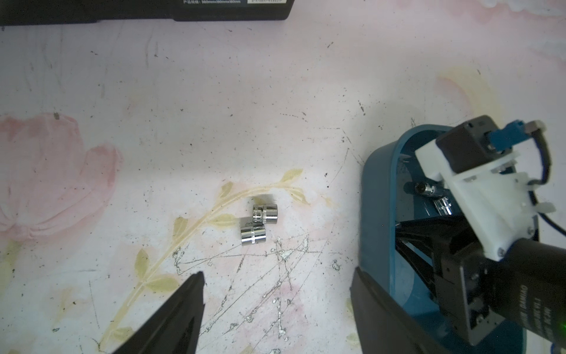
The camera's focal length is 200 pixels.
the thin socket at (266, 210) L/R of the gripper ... left
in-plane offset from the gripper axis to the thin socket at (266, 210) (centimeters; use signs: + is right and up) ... -1.3, -3.7
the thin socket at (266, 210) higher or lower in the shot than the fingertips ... higher
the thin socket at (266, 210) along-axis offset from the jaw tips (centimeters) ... 10.3
